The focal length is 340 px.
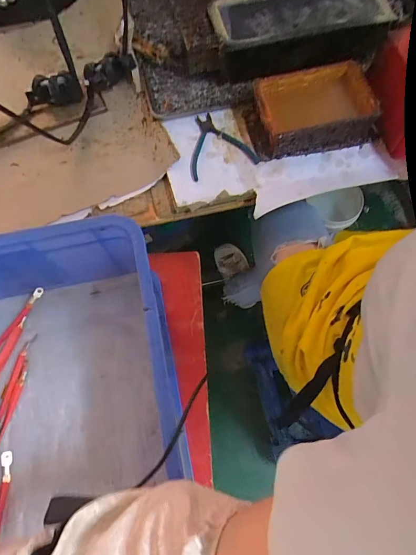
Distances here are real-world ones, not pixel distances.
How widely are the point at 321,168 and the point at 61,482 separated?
695mm

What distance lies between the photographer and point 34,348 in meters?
0.603

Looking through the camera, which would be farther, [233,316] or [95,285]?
[233,316]

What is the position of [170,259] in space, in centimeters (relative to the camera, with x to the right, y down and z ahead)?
(-7.3, -3.4, 66.4)

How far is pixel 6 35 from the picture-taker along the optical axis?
81.0 cm

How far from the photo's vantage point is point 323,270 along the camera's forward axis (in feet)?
1.837

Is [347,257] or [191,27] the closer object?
[347,257]

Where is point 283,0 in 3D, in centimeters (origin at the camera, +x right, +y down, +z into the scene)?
(14.9, -54.8, 67.9)

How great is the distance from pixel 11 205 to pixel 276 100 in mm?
541

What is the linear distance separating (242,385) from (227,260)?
457 millimetres

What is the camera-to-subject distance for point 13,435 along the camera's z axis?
1.826 ft

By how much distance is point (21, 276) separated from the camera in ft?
1.826

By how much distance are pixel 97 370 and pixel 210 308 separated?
2.609 ft

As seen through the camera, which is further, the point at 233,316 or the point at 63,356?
the point at 233,316

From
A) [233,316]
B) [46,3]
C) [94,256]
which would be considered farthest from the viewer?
[233,316]

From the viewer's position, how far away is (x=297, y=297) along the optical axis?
0.573 metres

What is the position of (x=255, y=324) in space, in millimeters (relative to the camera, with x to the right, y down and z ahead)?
(182, 181, 1323)

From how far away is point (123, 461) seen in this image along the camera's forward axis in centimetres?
53.8

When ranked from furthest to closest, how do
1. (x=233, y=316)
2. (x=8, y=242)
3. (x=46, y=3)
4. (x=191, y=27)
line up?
1. (x=233, y=316)
2. (x=46, y=3)
3. (x=191, y=27)
4. (x=8, y=242)

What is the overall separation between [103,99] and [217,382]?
952 millimetres

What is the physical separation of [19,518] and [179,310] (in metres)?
0.395

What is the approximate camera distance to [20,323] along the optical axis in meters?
0.609

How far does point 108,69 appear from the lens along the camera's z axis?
707 millimetres
